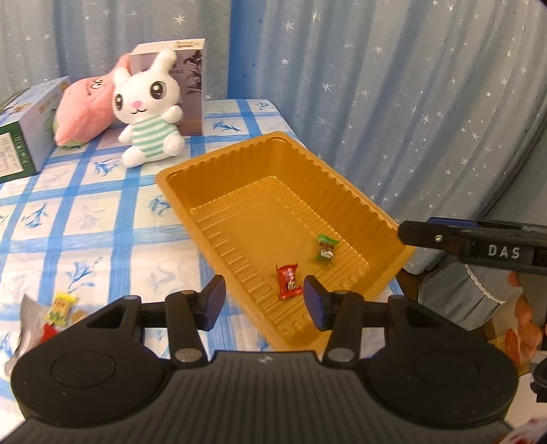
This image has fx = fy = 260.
Between the red candy at pixel (x=288, y=281) and the pink plush at pixel (x=85, y=114), the greater distance from the camera belongs to the pink plush.
Point (x=421, y=274) has a depth from the camera of 49.7 inches.
Looking at the orange tray at pixel (x=342, y=187) and point (x=399, y=337), what sits nearer the lens is point (x=399, y=337).
The estimated distance from the pink plush at pixel (x=85, y=114) to the green candy at pixel (x=326, y=246) is 19.3 inches.
